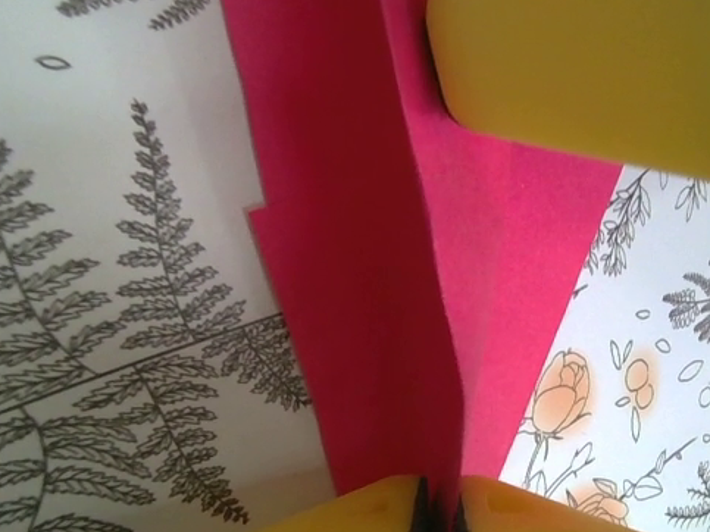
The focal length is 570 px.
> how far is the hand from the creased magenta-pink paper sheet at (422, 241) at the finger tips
around 42mm
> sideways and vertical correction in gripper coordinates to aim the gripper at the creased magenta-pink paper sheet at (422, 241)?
3mm left, 40mm up
